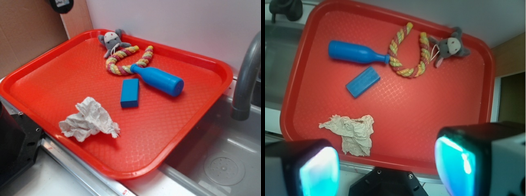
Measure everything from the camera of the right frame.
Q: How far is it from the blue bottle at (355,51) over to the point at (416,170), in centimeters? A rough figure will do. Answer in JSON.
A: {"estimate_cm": 23}
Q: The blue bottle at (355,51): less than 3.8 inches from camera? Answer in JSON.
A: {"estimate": false}
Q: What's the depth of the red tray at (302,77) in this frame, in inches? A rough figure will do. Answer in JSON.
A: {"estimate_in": 9}
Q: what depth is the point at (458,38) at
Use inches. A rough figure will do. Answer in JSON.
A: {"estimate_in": 9}
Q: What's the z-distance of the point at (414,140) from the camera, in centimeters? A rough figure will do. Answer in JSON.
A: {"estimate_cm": 25}
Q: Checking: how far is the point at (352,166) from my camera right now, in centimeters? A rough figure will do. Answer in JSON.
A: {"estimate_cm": 23}
